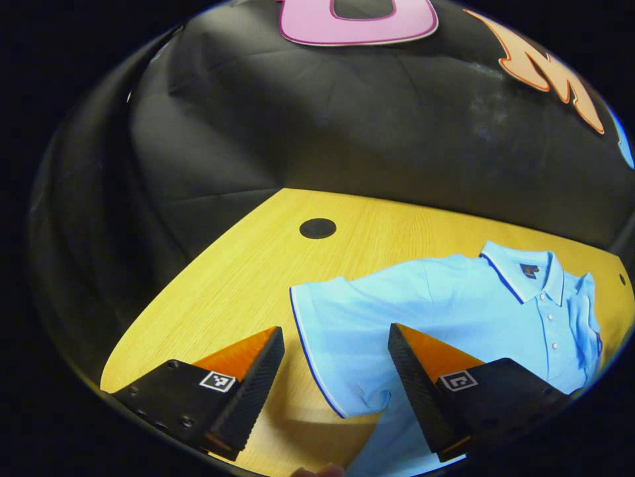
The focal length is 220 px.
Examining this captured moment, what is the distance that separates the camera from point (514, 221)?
0.275 metres

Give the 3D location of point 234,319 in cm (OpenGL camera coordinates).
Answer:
(-8.1, -8.7, -17.8)

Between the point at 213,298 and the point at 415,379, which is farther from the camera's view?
the point at 213,298

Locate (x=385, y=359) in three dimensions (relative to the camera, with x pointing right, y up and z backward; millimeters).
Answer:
(50, -105, -131)

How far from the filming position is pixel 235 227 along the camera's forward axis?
322mm

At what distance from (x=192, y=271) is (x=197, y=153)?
1.039 ft

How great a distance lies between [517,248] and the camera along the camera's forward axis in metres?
0.227

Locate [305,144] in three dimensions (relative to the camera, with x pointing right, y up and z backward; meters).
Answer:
(-0.025, 0.185, -0.337)

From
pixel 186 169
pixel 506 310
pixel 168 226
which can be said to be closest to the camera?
pixel 506 310

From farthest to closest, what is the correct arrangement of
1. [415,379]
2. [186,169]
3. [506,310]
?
[186,169] > [506,310] > [415,379]

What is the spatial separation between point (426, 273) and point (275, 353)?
16.8 cm

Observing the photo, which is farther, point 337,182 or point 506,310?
point 337,182

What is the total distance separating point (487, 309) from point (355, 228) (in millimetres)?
210

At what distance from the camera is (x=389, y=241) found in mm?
266

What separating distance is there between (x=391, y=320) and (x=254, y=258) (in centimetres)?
17.9

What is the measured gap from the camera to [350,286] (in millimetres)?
193

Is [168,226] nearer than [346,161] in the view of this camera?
No

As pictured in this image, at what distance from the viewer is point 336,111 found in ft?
0.910

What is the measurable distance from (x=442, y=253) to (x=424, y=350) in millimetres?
180

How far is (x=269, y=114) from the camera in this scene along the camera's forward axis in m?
0.310

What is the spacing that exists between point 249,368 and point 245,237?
0.761 feet

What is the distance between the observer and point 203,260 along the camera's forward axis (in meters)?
0.257

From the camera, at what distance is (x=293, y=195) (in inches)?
15.97
